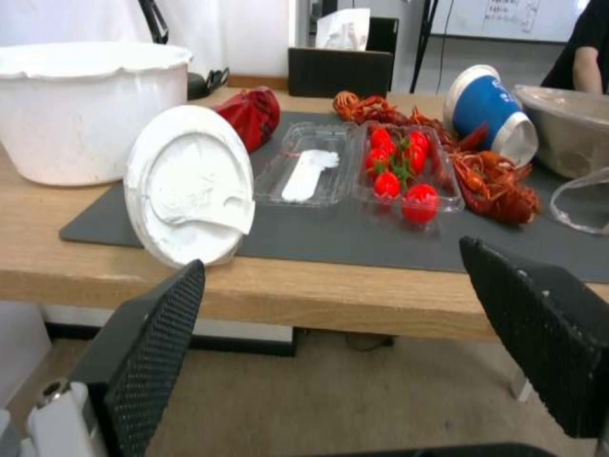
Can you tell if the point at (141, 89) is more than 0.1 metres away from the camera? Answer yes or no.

Yes

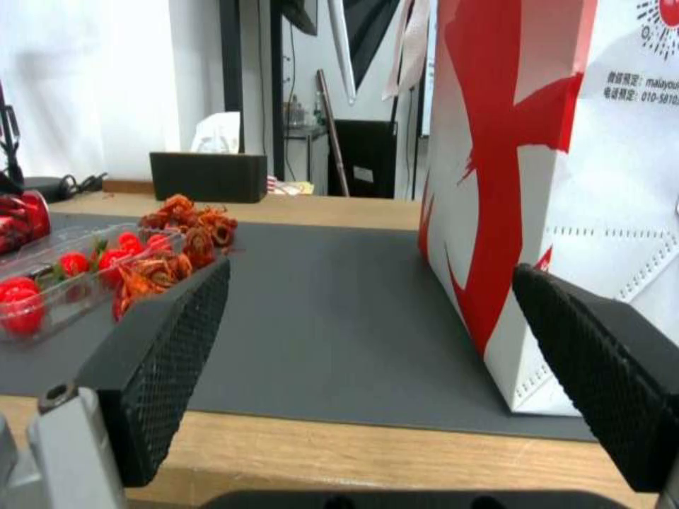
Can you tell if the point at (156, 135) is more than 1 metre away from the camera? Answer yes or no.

No

